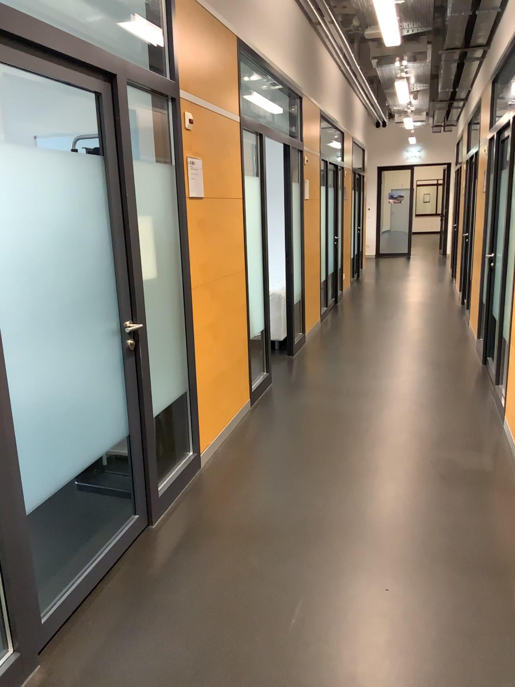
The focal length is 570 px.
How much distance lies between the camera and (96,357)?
93.7 inches

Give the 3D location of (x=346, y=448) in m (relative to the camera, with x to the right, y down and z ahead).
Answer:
(0.57, 0.71, 3.61)

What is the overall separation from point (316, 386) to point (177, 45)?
2.81 metres

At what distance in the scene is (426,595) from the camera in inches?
88.2

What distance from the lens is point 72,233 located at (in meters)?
2.19

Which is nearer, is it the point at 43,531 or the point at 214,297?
the point at 43,531

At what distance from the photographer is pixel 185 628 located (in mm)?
2109

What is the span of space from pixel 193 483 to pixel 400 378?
7.63 feet

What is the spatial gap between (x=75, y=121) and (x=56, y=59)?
5.46 feet

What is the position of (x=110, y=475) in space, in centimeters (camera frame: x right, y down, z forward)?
(-82, 77, 317)

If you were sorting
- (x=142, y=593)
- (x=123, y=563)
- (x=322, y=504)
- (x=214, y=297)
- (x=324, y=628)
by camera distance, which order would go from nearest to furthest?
(x=324, y=628) → (x=142, y=593) → (x=123, y=563) → (x=322, y=504) → (x=214, y=297)

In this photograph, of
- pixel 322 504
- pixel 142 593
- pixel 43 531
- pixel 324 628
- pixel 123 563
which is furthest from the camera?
pixel 322 504

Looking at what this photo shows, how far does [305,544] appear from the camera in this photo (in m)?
2.60

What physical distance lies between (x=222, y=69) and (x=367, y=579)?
309cm

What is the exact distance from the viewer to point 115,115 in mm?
2346

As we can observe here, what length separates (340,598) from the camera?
223cm

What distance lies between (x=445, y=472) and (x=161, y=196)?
7.17 ft

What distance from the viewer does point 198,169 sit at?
333 cm

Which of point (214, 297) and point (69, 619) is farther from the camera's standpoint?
point (214, 297)

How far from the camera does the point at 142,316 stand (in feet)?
8.55

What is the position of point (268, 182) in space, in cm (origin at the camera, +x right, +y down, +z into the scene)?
(10, -127, 472)

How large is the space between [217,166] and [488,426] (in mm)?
2479

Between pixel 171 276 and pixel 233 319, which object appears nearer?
pixel 171 276
